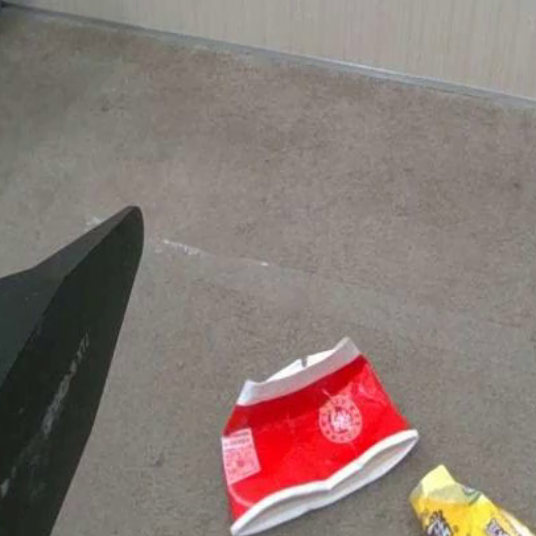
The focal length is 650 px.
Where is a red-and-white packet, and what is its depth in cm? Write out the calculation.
Position in the image: (314, 432)
Endpoints: (224, 470), (389, 398)
Size in the image = sqrt((389 - 224)**2 + (470 - 398)**2) = 180 px
Real size ~ 15.4 cm
Depth = focal length * real size / size in the image = 650 * 15.4 / 180 = 55.6 cm
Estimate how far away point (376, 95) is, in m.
1.025
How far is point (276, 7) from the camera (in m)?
1.067
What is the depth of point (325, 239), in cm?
77.5
